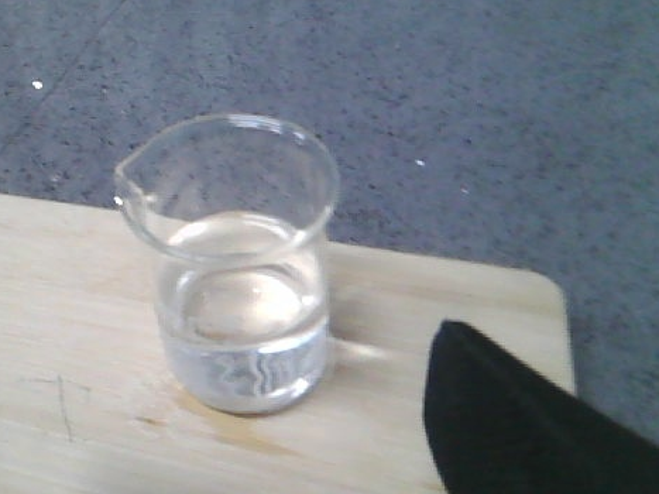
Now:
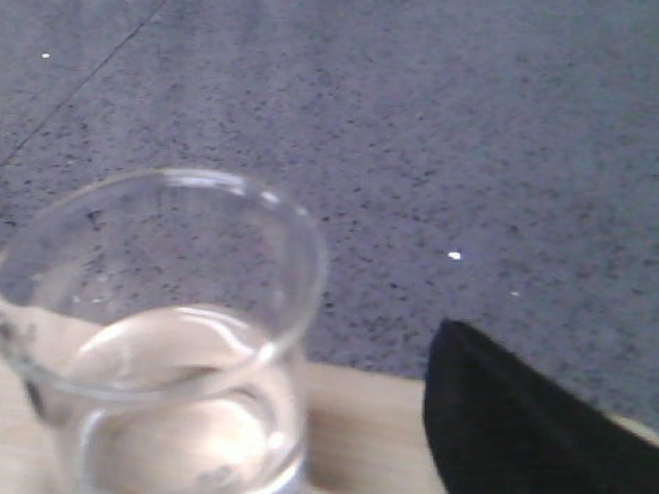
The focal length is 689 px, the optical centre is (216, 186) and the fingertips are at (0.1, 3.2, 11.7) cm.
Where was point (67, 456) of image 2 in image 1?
[166, 300]
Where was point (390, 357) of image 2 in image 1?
[368, 238]
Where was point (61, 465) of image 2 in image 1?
[162, 305]
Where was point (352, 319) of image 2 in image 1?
[339, 212]
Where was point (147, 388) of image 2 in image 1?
[221, 260]
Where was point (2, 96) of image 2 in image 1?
[37, 33]
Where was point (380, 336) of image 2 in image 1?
[361, 223]
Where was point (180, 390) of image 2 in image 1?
[242, 262]
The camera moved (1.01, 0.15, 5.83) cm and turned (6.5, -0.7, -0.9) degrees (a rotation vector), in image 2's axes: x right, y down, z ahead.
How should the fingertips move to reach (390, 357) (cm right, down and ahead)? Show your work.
Match in image 1: (368, 238)
Lens distortion: small
With the camera's turn undone = (368, 238) rotated by (-6.5, 0.7, 0.9) degrees = (378, 320)
Shift in y = 320 − 357 = -37 px
Pixels from centre = 320 − 186 = 134 px
Depth = (focal length × move down − pixels from centre × move ahead) / shift = (689 × 0.15 − 134 × 5.83) / (-37) = (103.35 − 781.22) / (-37) = -677.87 / (-37) = 18.3 cm
Right of the camera = (x − centre x) × depth / focal length = (390 − 216) × 18.3 / 689 = 4.6 cm
Down from the camera = (y − centre y) × depth / focal length = (357 − 186) × 18.3 / 689 = 4.5 cm
From the fingertips = (right, down, depth) − fingertips = (4.6, 4.5, 18.3) − (0.1, 3.2, 11.7) = (4.5, 1.3, 6.6) cm
Would closing now pinch that exact spot? no
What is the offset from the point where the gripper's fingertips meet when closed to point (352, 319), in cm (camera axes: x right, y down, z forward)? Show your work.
Match in image 1: (339, 212)
Lens distortion: small
With the camera's turn undone = (339, 212) rotated by (-6.5, 0.7, 0.9) degrees = (348, 293)
Shift in y = 293 − 319 = -26 px
Pixels from centre = 293 − 186 = 107 px
Depth = (focal length × move down − pixels from centre × move ahead) / shift = (689 × 0.15 − 107 × 5.83) / (-26) = (103.35 − 623.81) / (-26) = -520.46 / (-26) = 20.0 cm
Right of the camera = (x − centre x) × depth / focal length = (352 − 216) × 20.0 / 689 = 3.9 cm
Down from the camera = (y − centre y) × depth / focal length = (319 − 186) × 20.0 / 689 = 3.9 cm
From the fingertips = (right, down, depth) − fingertips = (3.9, 3.9, 20.0) − (0.1, 3.2, 11.7) = (3.8, 0.7, 8.3) cm
Would closing now pinch that exact spot? no
